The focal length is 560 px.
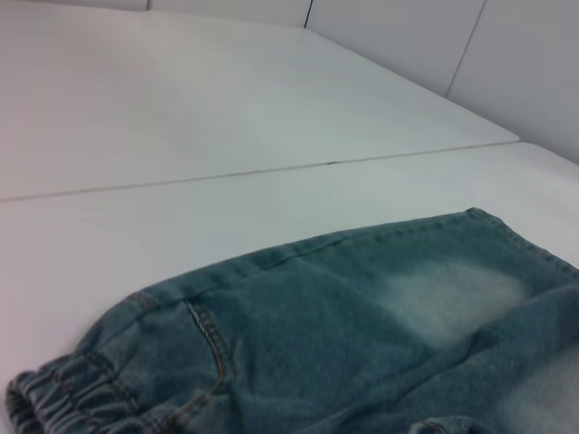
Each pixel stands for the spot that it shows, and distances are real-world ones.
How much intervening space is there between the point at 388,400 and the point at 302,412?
0.054 metres

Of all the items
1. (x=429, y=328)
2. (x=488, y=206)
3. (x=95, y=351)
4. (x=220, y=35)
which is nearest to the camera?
(x=95, y=351)

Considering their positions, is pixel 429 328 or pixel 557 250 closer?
pixel 429 328

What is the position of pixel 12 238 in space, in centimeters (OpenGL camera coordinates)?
(-18.2, -1.4, -37.3)

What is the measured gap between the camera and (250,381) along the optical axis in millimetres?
309

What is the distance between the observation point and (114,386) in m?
0.274

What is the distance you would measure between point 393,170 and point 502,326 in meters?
0.315

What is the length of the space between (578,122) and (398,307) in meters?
0.674

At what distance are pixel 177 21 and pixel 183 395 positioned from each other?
87.6 centimetres

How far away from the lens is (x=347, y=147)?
69.2 cm

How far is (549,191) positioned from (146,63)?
22.11 inches

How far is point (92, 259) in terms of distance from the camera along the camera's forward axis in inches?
14.81

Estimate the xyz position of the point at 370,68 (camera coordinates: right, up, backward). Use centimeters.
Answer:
(15.9, 29.3, -111.9)

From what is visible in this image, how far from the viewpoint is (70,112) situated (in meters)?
0.567

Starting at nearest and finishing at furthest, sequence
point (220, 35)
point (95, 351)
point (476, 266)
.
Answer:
1. point (95, 351)
2. point (476, 266)
3. point (220, 35)

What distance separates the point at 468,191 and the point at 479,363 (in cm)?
35.5

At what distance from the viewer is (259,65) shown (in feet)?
3.010

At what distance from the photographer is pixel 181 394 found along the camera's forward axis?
0.284 metres

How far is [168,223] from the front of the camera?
43.8 centimetres

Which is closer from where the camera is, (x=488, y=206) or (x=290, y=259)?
(x=290, y=259)

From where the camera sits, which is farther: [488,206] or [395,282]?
[488,206]

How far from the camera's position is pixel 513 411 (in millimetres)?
350

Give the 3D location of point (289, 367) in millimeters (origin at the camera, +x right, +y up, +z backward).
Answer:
(0, -87, -327)
